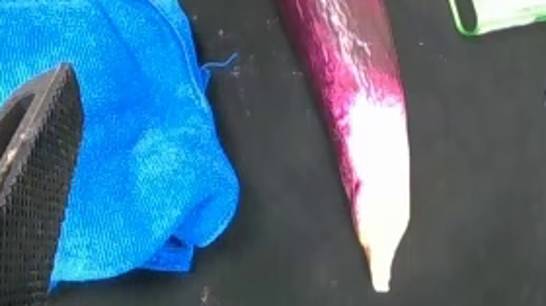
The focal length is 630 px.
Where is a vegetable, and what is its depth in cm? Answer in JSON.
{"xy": [334, 12], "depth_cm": 26.6}
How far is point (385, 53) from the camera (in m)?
0.27
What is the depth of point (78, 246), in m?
0.21
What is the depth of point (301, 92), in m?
0.29
